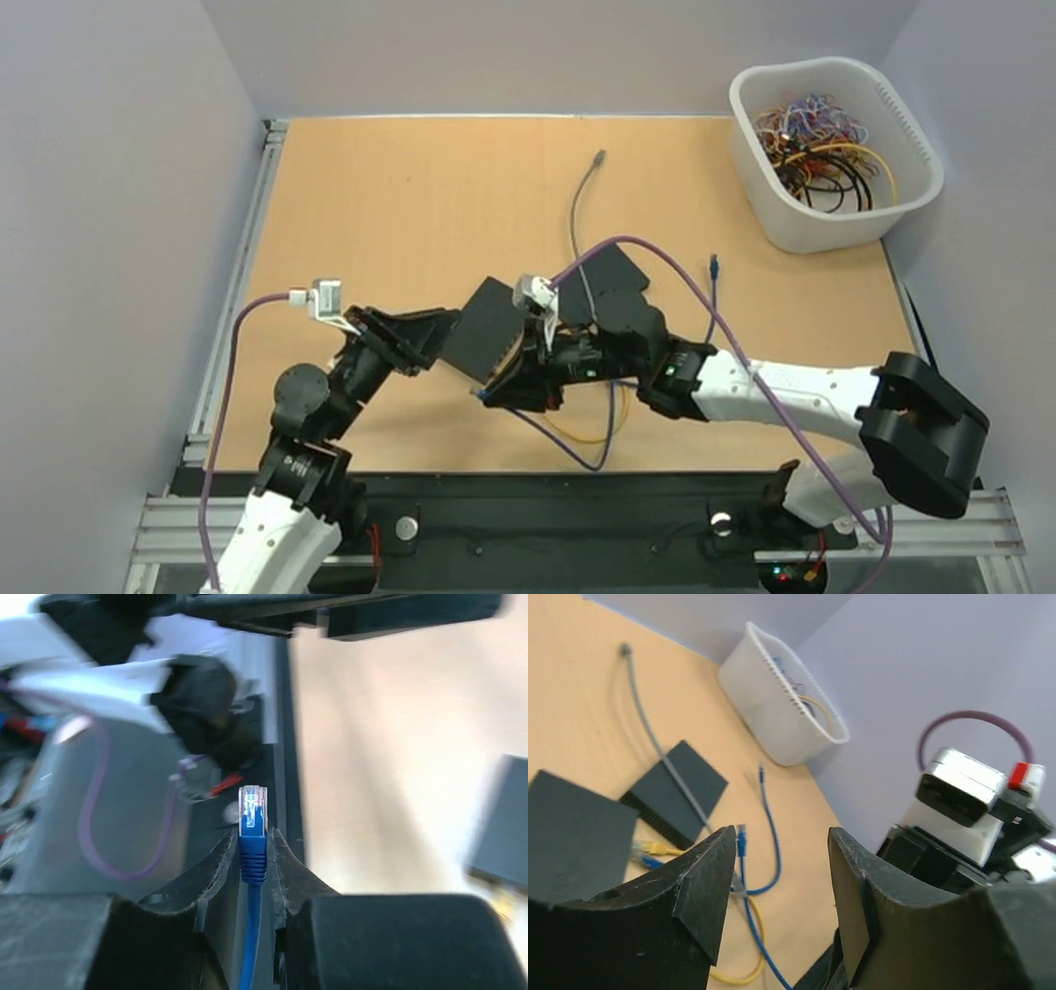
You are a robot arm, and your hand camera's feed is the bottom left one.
Give the depth of the blue plug near [253, 810] relative to the camera. Tell me briefly.
The camera is 13.9 centimetres from the blue plug near [253, 810].

Give the depth of point [131, 736] relative to the camera. Tell me briefly.
The camera is 58.2 centimetres from point [131, 736].

Give the depth of point [112, 657] relative to the camera. Tell me briefly.
The camera is 26.2 centimetres from point [112, 657].

